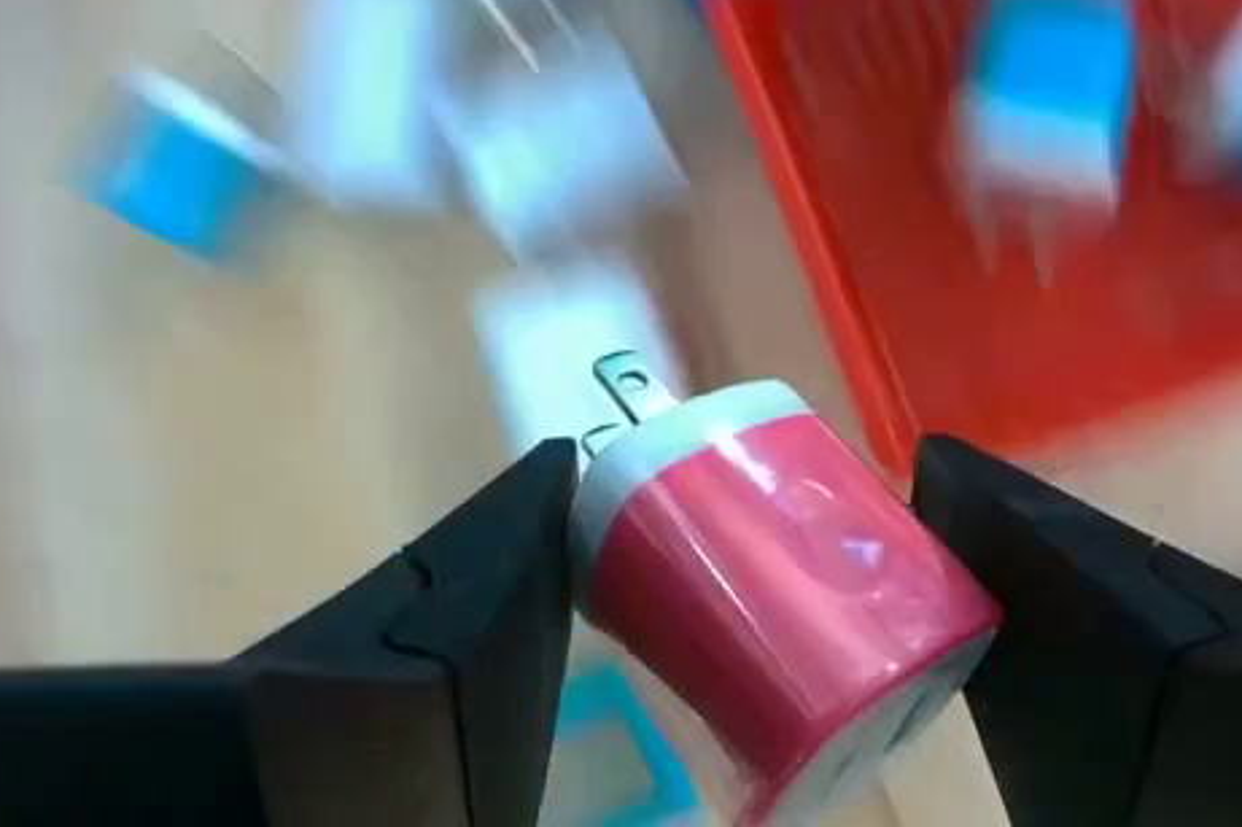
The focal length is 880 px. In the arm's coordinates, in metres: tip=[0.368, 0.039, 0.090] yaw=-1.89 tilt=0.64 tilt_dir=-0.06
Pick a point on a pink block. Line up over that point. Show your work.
Pink block: pixel (774, 580)
Where the gripper would land: (769, 483)
Offset right in the picture ≈ 0.003 m
Offset up in the picture ≈ -0.011 m
Picture right, in the arm's axes = (cos(yaw), sin(yaw)) = (cos(-1.89), sin(-1.89)) = (-0.314, -0.949)
Picture up, in the arm's axes = (-sin(yaw), cos(yaw)) = (0.949, -0.314)
Move = offset right · picture right + offset up · picture up = 0.003 · (-0.314, -0.949) + (-0.011) · (0.949, -0.314) = (-0.011, 0.001) m
Goal = tip + move = (0.368, 0.039) + (-0.011, 0.001) = (0.357, 0.040) m
Length of the move = √((-0.011)² + 0.001²) = 0.011 m
Lined up already (within 0.02 m)? 0.011 < 0.02, so yes
